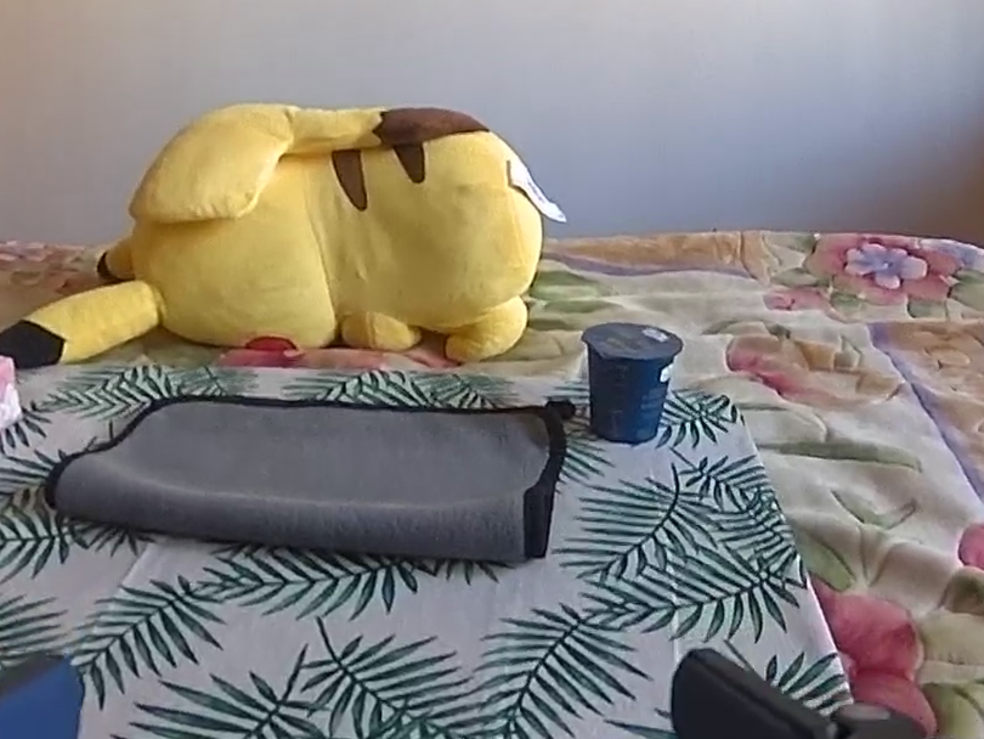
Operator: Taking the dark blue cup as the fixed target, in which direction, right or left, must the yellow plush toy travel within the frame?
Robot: right
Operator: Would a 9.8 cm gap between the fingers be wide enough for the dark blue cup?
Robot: yes
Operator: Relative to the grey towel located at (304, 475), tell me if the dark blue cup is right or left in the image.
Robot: right
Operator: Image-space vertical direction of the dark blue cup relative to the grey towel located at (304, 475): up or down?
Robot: up
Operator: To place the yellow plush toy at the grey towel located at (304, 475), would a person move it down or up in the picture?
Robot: down
